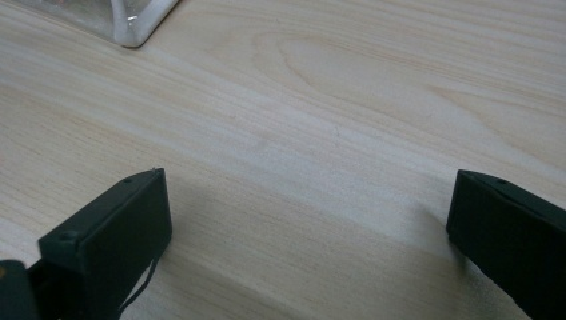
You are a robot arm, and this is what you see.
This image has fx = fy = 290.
Prompt: Depth to the point at (467, 242), please. (in centimetres) Format: JSON
Response: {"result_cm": 7.8}

Prompt: Is the point at (178, 303) nearer the camera than the point at (96, 71), or is it the reverse? Format: JSON
Response: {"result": "point at (178, 303)"}

Prompt: Estimate how far from the lens the point at (240, 299) is. (in centimetres) Format: JSON
Response: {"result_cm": 8.7}

